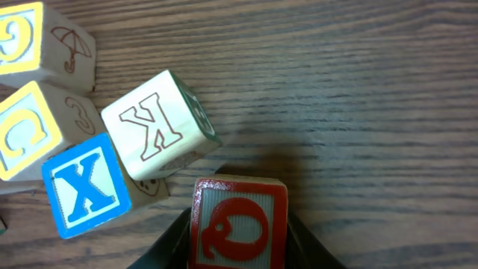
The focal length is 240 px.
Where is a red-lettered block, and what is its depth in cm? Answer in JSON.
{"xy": [240, 205], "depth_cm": 7.7}
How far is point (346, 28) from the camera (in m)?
0.111
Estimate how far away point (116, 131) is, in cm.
8.7
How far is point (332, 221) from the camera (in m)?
0.101
